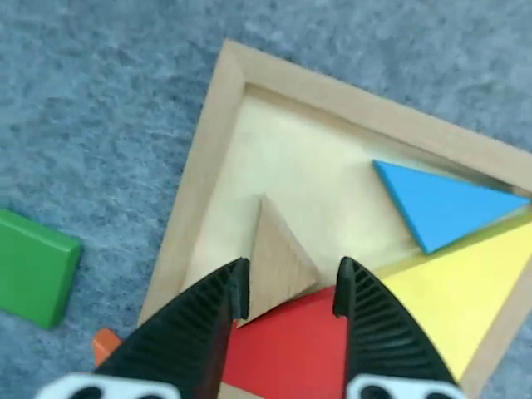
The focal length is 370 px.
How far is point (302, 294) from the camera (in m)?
0.13
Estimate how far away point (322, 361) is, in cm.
12.8
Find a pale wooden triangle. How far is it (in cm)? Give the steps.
Position in the image: (278, 253)
Opposite edges: (250, 261), (319, 272)
Apparent size = √((319 − 250)² + (272 − 261)²) = 70 px
Real size ≈ 2.4 cm
Distance from the camera = focal length × real size ÷ apparent size = 370 × 2.4 ÷ 70 = 12.7 cm
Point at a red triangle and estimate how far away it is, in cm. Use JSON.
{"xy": [287, 352], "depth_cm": 12.9}
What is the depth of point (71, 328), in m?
0.15
